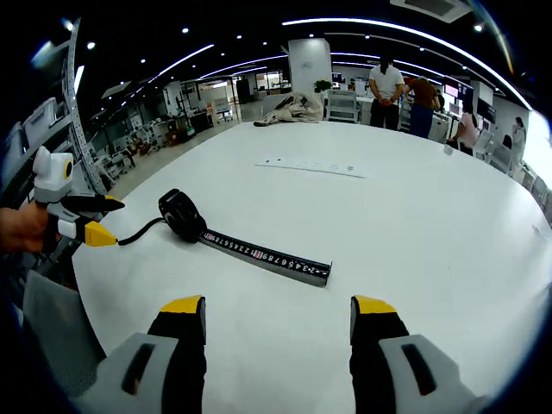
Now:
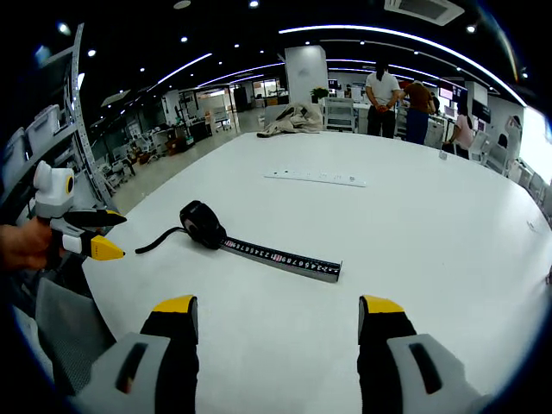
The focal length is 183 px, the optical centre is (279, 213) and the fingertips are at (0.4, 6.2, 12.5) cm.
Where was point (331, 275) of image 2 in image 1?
[318, 278]
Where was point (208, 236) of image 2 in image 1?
[186, 228]
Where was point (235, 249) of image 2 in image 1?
[214, 243]
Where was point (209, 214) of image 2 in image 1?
[187, 203]
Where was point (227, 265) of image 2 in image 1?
[208, 260]
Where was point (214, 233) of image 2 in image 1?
[193, 224]
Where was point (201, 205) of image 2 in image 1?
[179, 194]
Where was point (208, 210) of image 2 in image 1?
[186, 198]
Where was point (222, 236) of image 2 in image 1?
[201, 228]
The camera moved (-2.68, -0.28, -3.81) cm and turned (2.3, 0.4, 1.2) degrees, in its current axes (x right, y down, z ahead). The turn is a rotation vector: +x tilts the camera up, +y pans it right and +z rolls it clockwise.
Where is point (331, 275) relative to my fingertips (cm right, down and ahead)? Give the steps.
In image 1: (318, 278)
Lens distortion: too large to triangulate
Estimated depth ~ 25.1 cm
Right of the camera ~ 7.6 cm
Down from the camera ~ 9.3 cm
From the fingertips = (right, down, depth) - fingertips = (7.6, 9.3, 25.1) - (0.4, 6.2, 12.5) = (7.2, 3.1, 12.6) cm
Would closing now pinch that exact spot? no
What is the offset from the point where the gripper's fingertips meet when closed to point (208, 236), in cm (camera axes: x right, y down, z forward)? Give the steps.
In image 1: (186, 228)
Lens distortion: too large to triangulate
Estimated depth ~ 31.6 cm
Right of the camera ~ -13.1 cm
Down from the camera ~ 4.4 cm
From the fingertips = (right, down, depth) - fingertips = (-13.1, 4.4, 31.6) - (0.4, 6.2, 12.5) = (-13.5, -1.8, 19.1) cm
Would closing now pinch that exact spot? no
